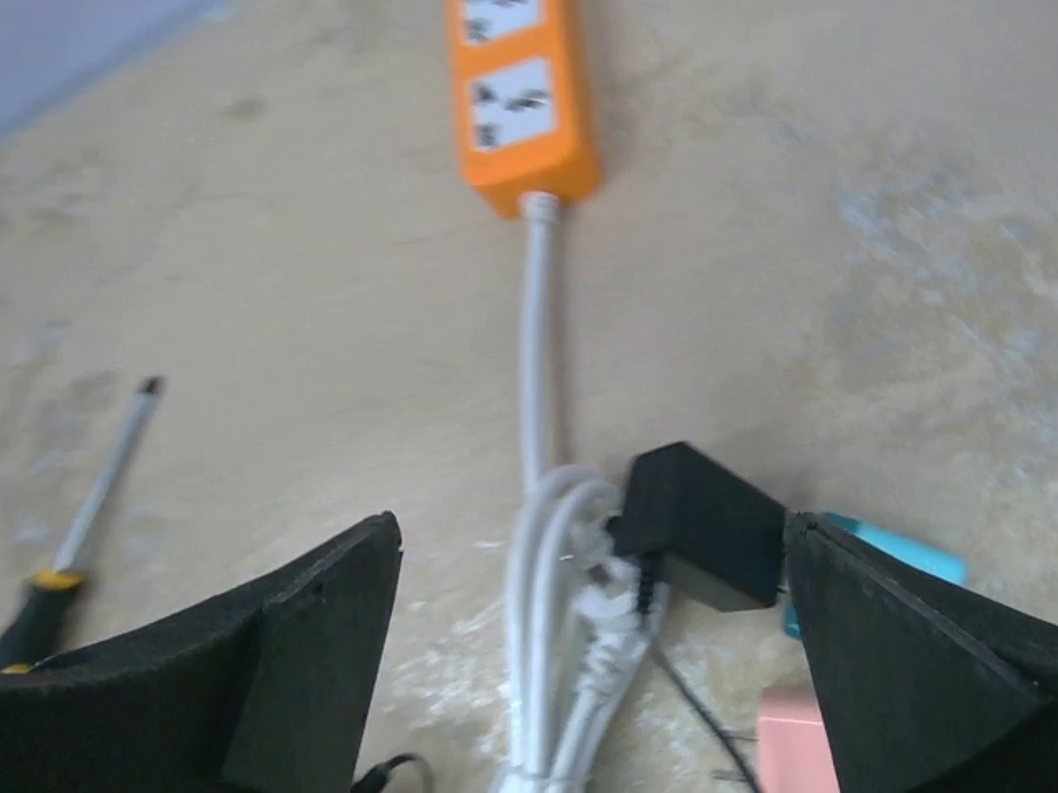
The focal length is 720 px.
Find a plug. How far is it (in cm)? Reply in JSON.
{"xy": [698, 527], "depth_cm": 19.9}
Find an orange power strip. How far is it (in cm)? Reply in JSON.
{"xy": [518, 65], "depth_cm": 28.0}
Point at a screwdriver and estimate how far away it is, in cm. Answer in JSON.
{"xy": [30, 640], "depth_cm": 31.8}
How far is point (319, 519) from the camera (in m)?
0.305
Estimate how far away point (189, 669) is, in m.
0.072
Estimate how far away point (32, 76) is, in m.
0.433
